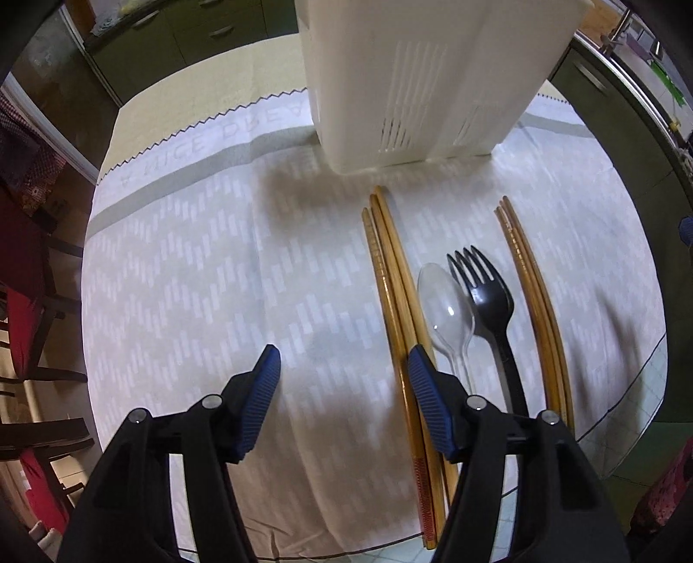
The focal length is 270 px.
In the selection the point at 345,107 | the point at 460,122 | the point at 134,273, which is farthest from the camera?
the point at 134,273

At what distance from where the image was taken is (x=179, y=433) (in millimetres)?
61

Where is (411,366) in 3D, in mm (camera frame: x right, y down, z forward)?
(31, 37, 114)

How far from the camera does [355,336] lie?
0.448ft

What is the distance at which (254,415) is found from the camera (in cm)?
8.1

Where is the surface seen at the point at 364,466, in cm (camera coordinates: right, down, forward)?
(1.1, 9.8, 11.9)

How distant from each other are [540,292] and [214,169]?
24.1cm

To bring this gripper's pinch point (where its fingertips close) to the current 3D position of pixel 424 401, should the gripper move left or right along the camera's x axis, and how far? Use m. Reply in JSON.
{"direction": "right", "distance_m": 0.031}

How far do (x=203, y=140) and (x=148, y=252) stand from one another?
10.0cm

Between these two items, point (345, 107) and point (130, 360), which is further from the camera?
point (130, 360)

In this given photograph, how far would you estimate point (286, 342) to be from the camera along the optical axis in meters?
0.14

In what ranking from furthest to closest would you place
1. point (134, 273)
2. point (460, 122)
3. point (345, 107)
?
point (134, 273) > point (460, 122) > point (345, 107)

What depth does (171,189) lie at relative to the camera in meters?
0.16

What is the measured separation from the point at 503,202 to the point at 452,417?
15.4 centimetres

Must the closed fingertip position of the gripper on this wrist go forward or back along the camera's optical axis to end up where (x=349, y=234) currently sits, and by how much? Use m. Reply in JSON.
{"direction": "forward", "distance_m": 0.019}

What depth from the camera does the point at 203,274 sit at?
0.14m

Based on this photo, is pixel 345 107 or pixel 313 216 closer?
pixel 345 107

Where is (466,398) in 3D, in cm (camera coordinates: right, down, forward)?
(4.0, 3.7, 7.6)

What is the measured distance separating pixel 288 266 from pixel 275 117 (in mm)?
127

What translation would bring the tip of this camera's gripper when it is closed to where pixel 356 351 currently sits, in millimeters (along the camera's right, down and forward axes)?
(7, -1, 4)

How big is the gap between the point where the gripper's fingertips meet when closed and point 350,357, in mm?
6

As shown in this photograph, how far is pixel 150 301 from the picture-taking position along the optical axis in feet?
0.46

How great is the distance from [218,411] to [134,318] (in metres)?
0.12

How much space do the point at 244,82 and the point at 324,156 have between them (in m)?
0.14

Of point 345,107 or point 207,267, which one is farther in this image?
point 207,267

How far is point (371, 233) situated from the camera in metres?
0.15

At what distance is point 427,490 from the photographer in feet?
0.37
